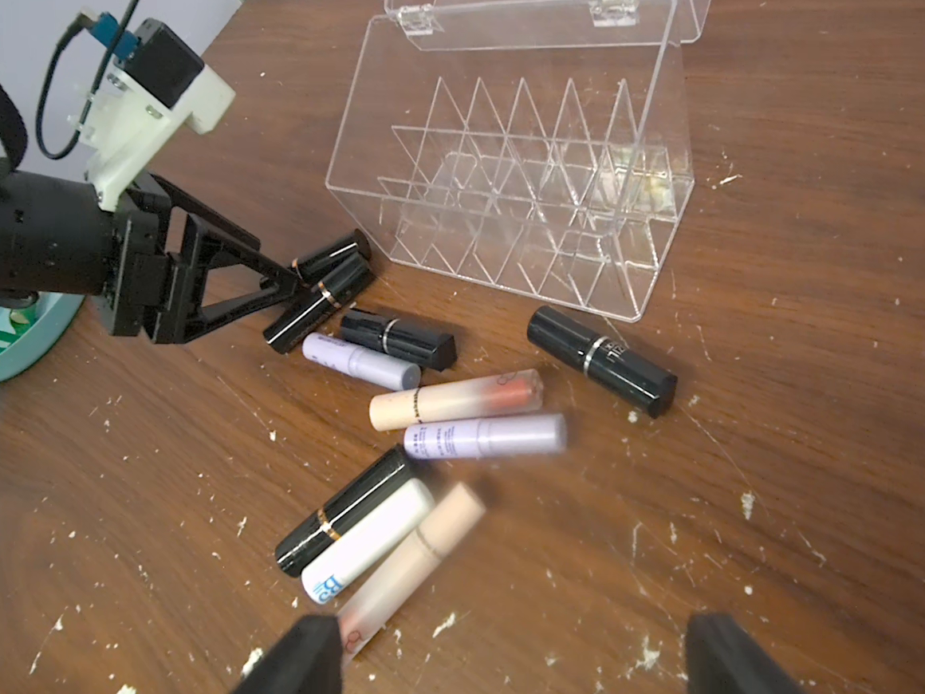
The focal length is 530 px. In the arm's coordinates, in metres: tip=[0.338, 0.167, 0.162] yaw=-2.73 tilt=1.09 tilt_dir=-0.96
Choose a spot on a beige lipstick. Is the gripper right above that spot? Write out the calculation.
Beige lipstick: at (415, 562)
Going straight down, the gripper lands at: (621, 683)
Gap right in the image ≈ -0.087 m
Gap up in the image ≈ 0.046 m
Image right, in the arm's axes = (cos(yaw), sin(yaw)) = (cos(-2.73), sin(-2.73)) = (-0.916, -0.400)
Image up, in the arm's axes = (-sin(yaw), cos(yaw)) = (0.400, -0.916)
Move = gap right × image right + gap up × image up = -0.087 × (-0.916, -0.400) + 0.046 × (0.400, -0.916) = (0.098, -0.007) m
Target = tip + move = (0.338, 0.167) + (0.098, -0.007) = (0.436, 0.160) m
Length of the move = √(0.098² + (-0.007)²) = 0.098 m
Lined up (within 0.02 m)? 0.098 ≥ 0.02, so no
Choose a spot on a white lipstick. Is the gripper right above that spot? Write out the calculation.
White lipstick: at (368, 539)
Going straight down, the gripper lands at: (621, 683)
Gap right in the image ≈ -0.114 m
Gap up in the image ≈ 0.057 m
Image right, in the arm's axes = (cos(yaw), sin(yaw)) = (cos(-2.73), sin(-2.73)) = (-0.916, -0.400)
Image up, in the arm's axes = (-sin(yaw), cos(yaw)) = (0.400, -0.916)
Move = gap right × image right + gap up × image up = -0.114 × (-0.916, -0.400) + 0.057 × (0.400, -0.916) = (0.127, -0.007) m
Target = tip + move = (0.338, 0.167) + (0.127, -0.007) = (0.465, 0.160) m
Length of the move = √(0.127² + (-0.007)²) = 0.127 m
Lined up (within 0.02 m)? 0.127 ≥ 0.02, so no
